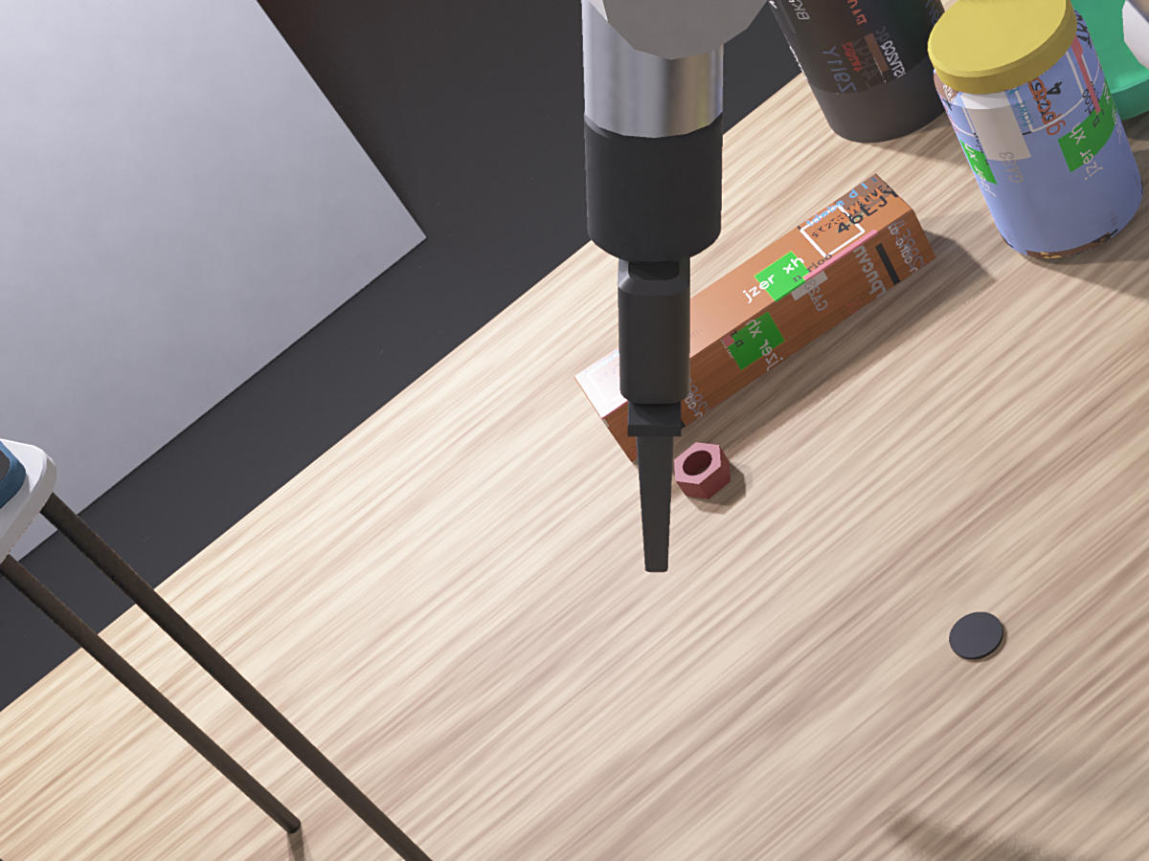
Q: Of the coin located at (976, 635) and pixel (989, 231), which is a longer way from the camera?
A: pixel (989, 231)
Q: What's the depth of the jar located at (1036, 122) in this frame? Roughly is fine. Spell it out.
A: ninety-three centimetres
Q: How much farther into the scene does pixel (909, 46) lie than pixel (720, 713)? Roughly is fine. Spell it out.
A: seventeen centimetres
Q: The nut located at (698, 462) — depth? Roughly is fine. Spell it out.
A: one hundred two centimetres
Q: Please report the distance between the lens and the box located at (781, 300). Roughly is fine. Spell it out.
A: one hundred two centimetres
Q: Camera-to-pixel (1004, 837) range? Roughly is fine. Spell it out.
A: eighty centimetres
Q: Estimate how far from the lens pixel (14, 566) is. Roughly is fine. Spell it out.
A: eighty-four centimetres
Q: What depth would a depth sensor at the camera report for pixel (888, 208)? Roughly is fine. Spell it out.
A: one hundred three centimetres
